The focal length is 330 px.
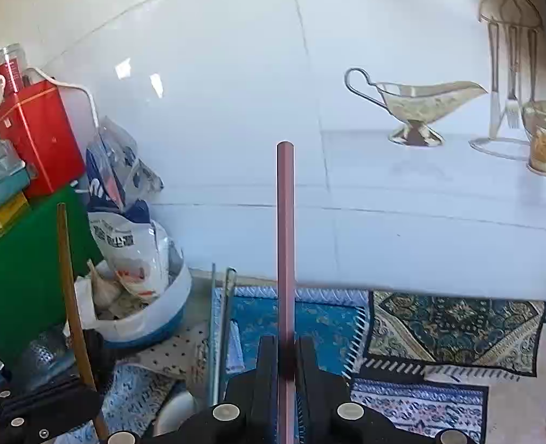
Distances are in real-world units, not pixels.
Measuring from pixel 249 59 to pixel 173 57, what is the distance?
102 mm

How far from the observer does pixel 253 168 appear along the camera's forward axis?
0.399 metres

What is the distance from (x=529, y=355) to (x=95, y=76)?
71.8 centimetres

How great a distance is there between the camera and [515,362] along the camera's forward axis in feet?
1.039

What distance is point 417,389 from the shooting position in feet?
1.072

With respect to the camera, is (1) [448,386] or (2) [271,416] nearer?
(2) [271,416]

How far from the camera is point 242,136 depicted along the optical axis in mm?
379

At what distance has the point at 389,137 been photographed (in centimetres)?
31.1

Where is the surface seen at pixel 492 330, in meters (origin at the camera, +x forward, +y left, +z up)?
(0.346, -0.285, -0.131)

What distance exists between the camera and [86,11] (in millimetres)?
350

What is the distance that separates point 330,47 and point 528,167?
0.226m

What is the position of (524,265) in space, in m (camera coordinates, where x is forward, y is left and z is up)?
(0.305, -0.292, -0.041)

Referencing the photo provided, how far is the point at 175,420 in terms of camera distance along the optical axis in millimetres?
279

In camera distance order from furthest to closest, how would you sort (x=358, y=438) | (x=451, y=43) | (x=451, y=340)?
(x=451, y=340), (x=451, y=43), (x=358, y=438)

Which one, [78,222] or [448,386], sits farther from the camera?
[78,222]

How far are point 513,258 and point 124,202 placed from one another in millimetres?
442

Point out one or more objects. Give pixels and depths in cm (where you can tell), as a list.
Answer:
- green board (15, 286): 38.6 cm
- bag (138, 260): 40.4 cm
- brown chopstick (71, 297)
- mauve chopstick (285, 243): 12.8 cm
- patterned cloth mat (532, 394): 26.9 cm
- red box (42, 141): 44.0 cm

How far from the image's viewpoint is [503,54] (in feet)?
0.707
